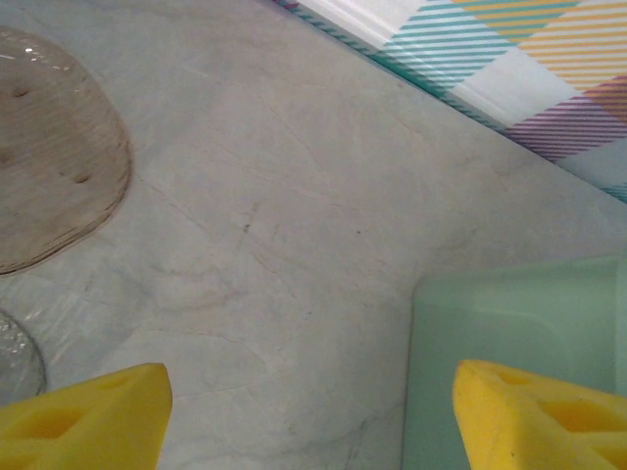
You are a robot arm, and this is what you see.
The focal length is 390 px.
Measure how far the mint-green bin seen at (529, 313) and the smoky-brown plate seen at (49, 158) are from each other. 32.0 cm.
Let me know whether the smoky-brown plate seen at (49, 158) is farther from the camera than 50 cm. No.
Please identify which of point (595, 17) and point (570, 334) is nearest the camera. Point (570, 334).
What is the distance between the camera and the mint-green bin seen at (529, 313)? 22.9 cm.
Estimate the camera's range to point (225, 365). 28.0 cm.
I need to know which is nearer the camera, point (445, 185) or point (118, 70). Point (118, 70).
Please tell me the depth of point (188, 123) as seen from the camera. 29.1 cm.
